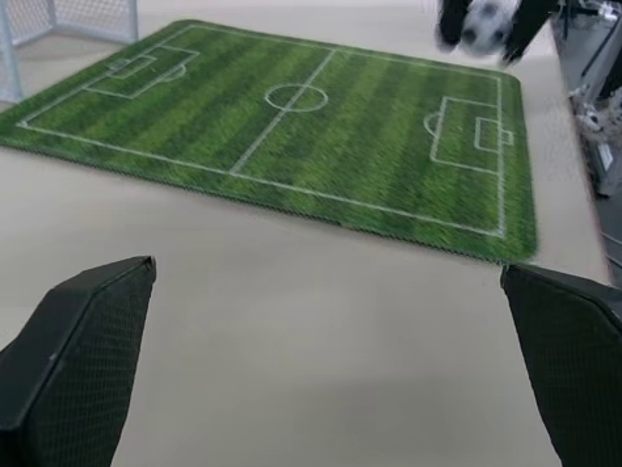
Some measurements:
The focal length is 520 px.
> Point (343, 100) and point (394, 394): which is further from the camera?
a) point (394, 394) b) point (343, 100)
b)
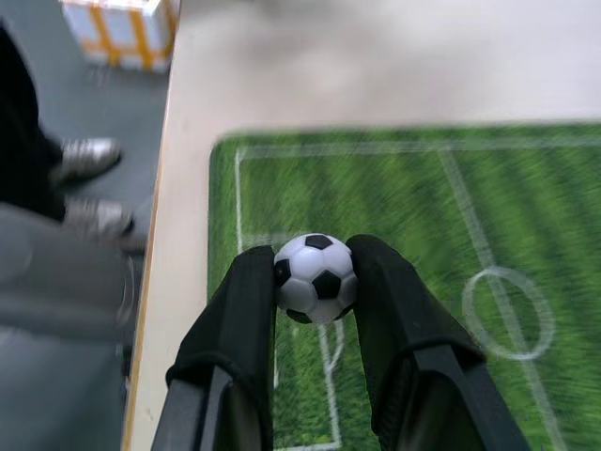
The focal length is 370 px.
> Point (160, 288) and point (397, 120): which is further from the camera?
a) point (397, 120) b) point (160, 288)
a)
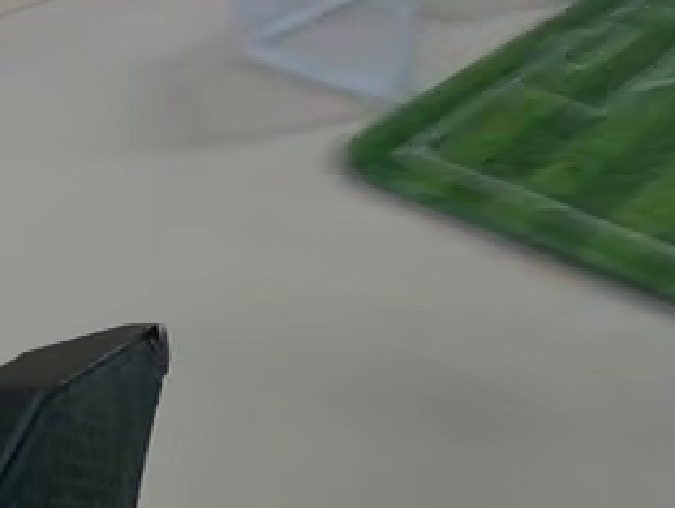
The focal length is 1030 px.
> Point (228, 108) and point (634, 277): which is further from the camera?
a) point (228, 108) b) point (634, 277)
a)
